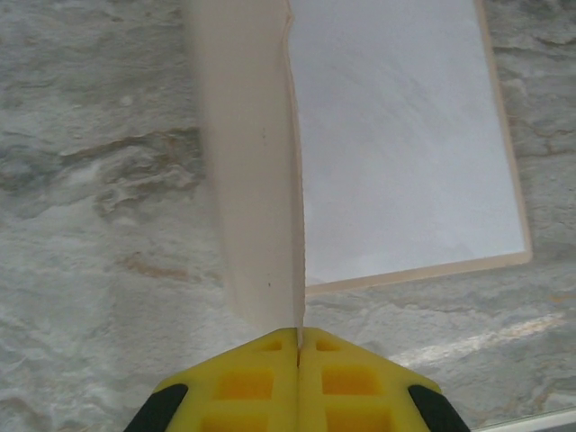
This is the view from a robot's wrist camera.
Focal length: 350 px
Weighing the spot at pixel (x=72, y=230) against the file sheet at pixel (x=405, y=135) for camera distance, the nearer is the file sheet at pixel (x=405, y=135).
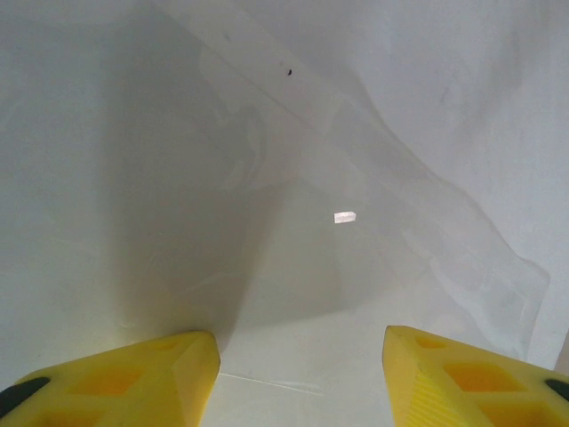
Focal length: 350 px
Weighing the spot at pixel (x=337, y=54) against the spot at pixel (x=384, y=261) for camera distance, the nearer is the spot at pixel (x=337, y=54).
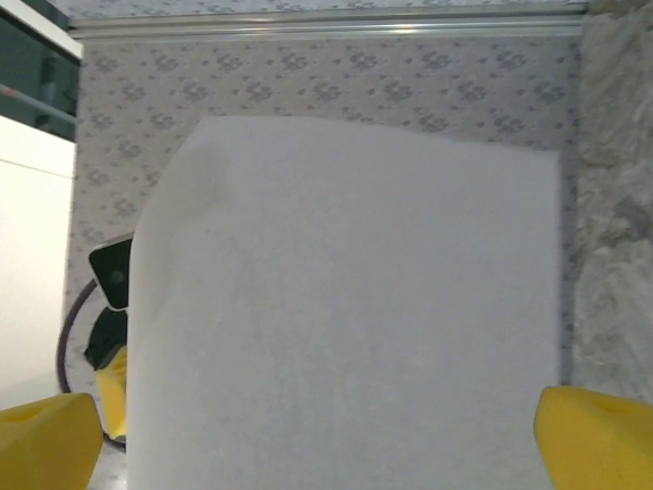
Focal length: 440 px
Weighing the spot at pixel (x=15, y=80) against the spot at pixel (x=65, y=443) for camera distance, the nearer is the spot at pixel (x=65, y=443).
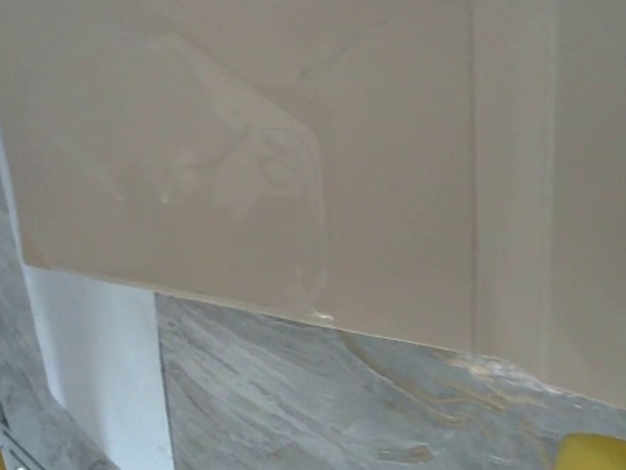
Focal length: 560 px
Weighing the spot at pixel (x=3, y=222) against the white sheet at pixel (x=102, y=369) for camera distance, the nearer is the white sheet at pixel (x=102, y=369).
